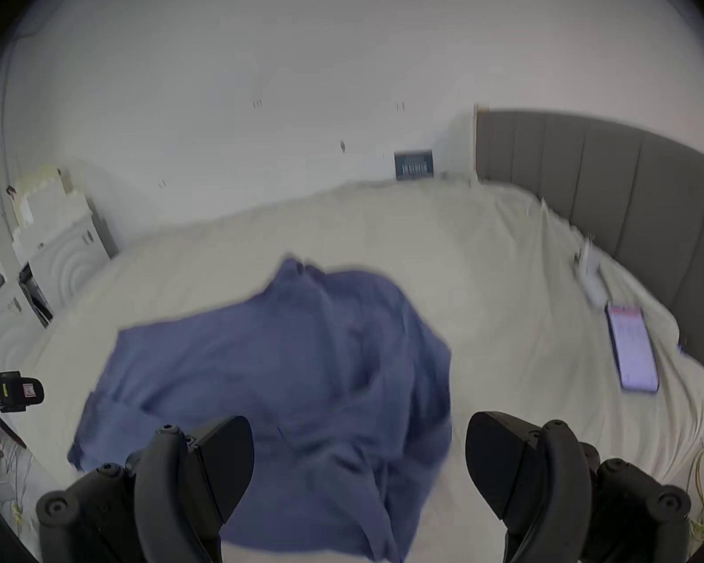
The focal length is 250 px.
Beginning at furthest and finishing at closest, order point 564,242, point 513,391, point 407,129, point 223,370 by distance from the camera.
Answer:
point 407,129, point 564,242, point 223,370, point 513,391

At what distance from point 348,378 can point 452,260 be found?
11.56 inches

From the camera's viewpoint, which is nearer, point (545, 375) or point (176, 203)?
point (545, 375)

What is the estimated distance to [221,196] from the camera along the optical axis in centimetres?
111.5

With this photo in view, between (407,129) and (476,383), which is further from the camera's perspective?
(407,129)

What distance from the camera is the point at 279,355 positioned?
29.0cm

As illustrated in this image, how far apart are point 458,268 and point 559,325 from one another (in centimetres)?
19.6

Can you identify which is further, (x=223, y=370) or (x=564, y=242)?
(x=564, y=242)

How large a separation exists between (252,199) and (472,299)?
111.4 centimetres

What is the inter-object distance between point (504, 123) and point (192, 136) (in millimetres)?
1319

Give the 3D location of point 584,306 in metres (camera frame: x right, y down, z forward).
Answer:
(0.369, 0.031, 0.283)

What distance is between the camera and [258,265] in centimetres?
53.9

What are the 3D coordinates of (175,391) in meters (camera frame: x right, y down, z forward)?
(-0.230, 0.136, 0.251)

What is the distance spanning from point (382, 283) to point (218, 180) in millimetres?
1133

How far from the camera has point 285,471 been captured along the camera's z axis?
16.5cm

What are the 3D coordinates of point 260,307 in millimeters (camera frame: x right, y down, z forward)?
(-152, 42, 399)

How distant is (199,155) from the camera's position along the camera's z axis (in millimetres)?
992

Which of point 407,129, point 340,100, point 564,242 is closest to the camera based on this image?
point 564,242

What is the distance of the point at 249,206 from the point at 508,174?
111.9 cm

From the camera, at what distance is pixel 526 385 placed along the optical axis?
22.7 centimetres

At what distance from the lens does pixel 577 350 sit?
0.24 metres

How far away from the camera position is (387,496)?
0.14 metres

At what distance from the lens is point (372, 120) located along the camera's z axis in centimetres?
95.2
